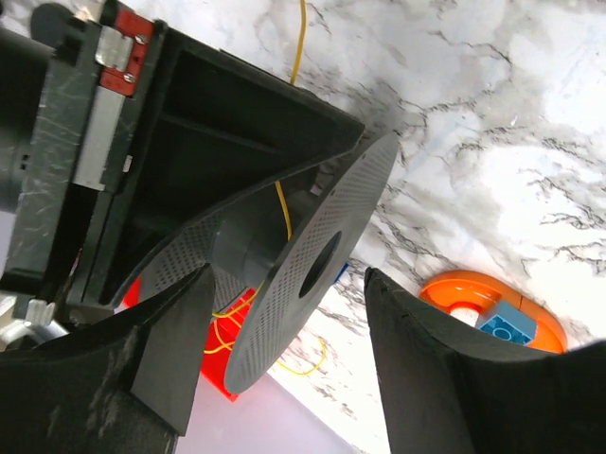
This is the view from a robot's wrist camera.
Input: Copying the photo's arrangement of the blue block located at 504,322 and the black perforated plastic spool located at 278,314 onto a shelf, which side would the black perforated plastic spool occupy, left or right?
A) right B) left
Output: B
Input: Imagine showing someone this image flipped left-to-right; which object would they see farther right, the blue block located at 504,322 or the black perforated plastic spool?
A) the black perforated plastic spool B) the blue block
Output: A
